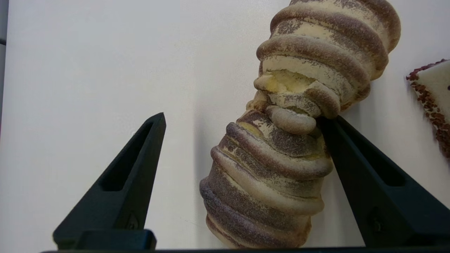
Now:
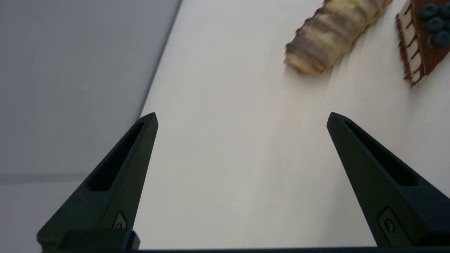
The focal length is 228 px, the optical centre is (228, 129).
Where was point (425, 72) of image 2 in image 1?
out of view
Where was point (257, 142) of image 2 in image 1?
out of view
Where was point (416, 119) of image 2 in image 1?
out of view
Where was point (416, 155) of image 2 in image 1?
out of view
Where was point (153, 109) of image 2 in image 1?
out of view
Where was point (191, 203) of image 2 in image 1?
out of view
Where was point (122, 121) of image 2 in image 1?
out of view
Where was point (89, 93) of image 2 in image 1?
out of view
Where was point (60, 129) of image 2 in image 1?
out of view
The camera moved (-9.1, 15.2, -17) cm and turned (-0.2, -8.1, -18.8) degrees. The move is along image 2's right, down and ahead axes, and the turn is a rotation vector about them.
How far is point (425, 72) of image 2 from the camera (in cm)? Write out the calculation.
Match in image 1: out of view, so can't triangulate
Estimated depth ≈ 24.2 cm
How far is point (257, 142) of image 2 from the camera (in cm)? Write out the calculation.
Match in image 1: out of view, so can't triangulate
Estimated depth ≈ 33.4 cm
